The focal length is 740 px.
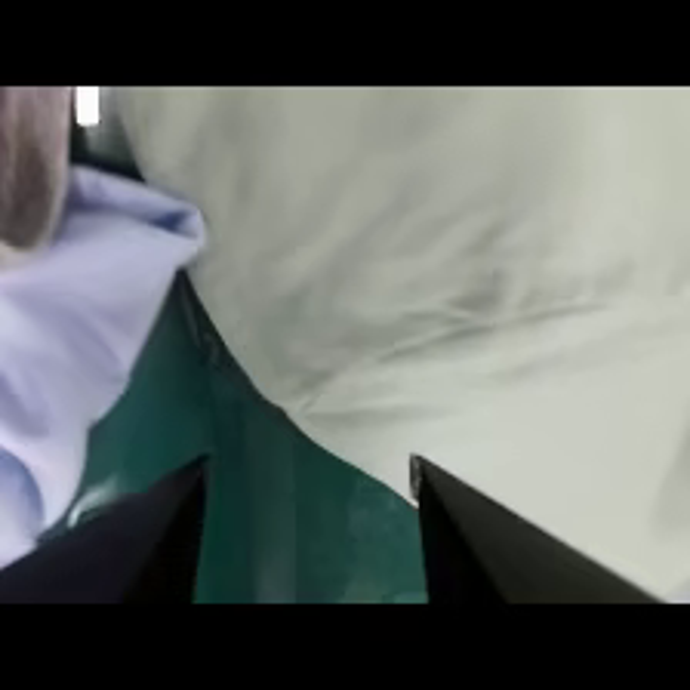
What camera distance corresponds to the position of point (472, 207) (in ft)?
0.732

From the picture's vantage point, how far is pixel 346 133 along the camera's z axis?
20.7 cm

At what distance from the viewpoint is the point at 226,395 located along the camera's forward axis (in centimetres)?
24.2

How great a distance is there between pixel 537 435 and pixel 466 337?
0.176 ft

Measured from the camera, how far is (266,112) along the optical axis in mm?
200

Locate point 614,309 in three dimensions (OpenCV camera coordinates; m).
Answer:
(0.098, -0.016, 0.248)

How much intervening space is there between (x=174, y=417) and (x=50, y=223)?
0.075 meters

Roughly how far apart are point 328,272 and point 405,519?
0.107 meters

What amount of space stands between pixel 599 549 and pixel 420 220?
0.560 ft

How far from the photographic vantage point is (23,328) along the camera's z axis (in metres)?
0.207

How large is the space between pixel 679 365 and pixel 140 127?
0.199 meters

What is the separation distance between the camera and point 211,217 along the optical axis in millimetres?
211

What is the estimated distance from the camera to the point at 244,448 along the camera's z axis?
253 millimetres

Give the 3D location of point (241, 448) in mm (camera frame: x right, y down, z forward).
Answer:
(-27, 31, 253)

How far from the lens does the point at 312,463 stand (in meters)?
0.261

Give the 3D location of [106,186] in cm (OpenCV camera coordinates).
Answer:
(-5.8, -4.6, 20.0)

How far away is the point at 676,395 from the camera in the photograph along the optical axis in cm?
27.1

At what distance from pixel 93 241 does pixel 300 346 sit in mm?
71
